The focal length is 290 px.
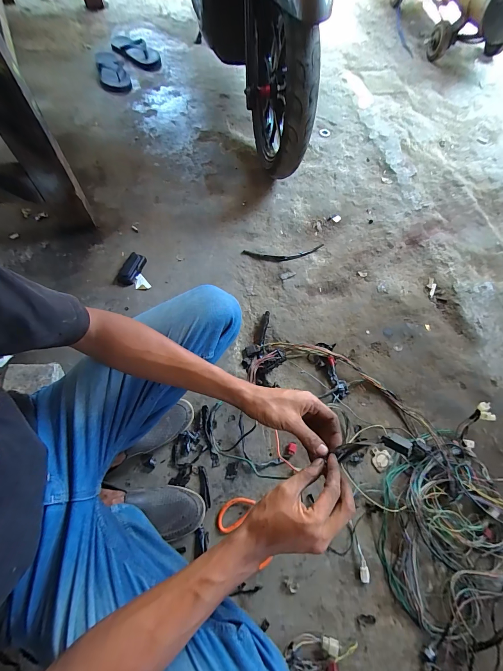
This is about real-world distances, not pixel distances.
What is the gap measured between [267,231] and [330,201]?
298 mm

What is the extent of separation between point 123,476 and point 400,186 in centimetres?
132.7

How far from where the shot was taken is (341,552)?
0.65 metres

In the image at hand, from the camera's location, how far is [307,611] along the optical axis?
23.86 inches

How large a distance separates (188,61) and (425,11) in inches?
59.37

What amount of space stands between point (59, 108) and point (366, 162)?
3.987 feet

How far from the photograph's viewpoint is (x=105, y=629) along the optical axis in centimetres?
31.9

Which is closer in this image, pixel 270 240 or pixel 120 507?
pixel 120 507

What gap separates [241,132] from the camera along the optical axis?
4.113 feet

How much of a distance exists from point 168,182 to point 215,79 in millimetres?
760

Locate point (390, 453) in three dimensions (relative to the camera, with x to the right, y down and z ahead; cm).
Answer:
(35.3, 29.9, 73.9)

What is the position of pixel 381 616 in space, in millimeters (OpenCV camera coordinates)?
(273, 589, 612)

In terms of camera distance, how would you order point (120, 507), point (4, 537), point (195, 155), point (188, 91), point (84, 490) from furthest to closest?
point (188, 91)
point (195, 155)
point (120, 507)
point (84, 490)
point (4, 537)

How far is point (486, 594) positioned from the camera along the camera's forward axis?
0.61m

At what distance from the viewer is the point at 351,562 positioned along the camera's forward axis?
2.107 ft

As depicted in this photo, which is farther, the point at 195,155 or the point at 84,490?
the point at 195,155

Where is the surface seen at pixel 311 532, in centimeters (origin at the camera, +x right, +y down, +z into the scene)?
(6.8, 22.3, 33.0)

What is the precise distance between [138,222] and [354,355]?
813mm

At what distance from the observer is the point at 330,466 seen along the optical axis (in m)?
0.38

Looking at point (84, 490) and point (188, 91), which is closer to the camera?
point (84, 490)

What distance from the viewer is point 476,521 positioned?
0.68 metres

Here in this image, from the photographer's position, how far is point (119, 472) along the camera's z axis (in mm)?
675

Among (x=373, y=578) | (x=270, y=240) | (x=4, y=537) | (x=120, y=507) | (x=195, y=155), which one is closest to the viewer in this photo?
(x=4, y=537)
